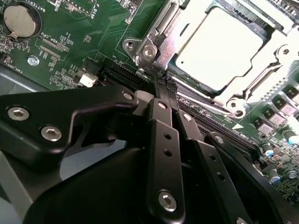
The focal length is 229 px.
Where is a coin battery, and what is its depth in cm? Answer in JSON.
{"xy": [21, 21], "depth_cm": 14.0}
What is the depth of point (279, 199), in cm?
8.8
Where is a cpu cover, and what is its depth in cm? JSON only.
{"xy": [283, 52], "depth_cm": 13.9}
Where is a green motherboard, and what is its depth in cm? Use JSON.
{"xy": [76, 0], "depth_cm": 13.7}
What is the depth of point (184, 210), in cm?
6.3
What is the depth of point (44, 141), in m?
0.07
